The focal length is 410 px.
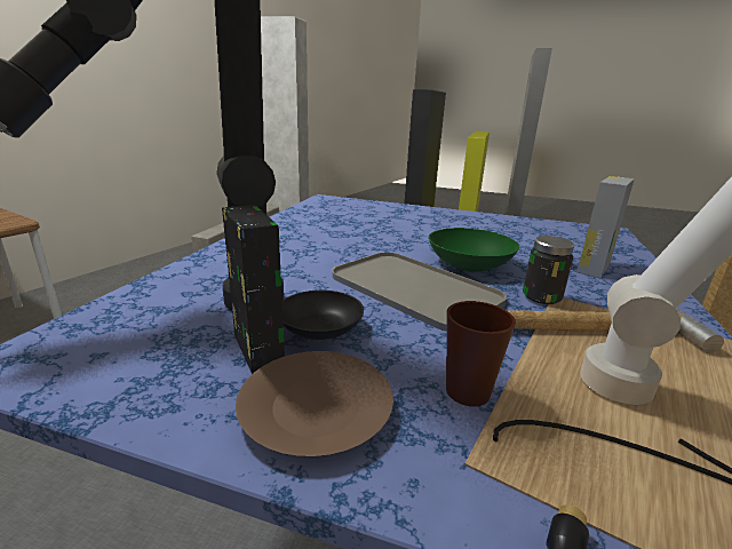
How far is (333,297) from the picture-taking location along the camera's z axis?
588 mm

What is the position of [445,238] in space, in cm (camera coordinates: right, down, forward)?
(16.0, -7.3, 83.2)

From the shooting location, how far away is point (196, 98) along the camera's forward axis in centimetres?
253.4

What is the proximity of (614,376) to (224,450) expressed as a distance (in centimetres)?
38.3

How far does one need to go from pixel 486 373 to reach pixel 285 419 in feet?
0.645

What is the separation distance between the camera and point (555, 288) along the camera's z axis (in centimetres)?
61.9

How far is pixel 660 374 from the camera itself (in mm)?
423

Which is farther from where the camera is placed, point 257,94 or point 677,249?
point 257,94

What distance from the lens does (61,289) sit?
203.5 cm

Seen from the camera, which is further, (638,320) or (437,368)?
(437,368)

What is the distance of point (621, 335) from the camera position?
1.335ft

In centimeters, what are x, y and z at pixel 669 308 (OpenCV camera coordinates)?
(28.1, 3.1, 38.2)

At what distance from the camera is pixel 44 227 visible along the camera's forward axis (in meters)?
2.003

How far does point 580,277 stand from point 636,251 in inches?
10.16

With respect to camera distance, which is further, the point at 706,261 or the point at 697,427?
the point at 697,427

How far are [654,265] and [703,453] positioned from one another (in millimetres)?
171

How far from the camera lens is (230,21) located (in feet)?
1.484
